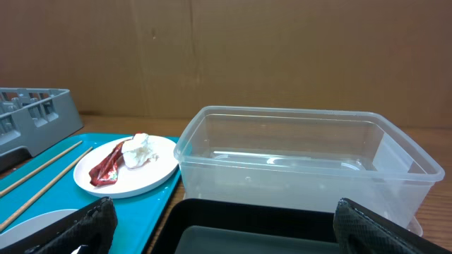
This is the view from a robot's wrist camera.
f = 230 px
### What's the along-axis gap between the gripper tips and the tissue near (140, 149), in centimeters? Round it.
29 cm.

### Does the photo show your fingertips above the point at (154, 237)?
Yes.

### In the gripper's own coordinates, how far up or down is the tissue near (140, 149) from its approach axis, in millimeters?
Down 145 mm.

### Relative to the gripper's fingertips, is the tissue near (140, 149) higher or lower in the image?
Higher.

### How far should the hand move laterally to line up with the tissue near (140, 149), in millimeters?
Left 157 mm.

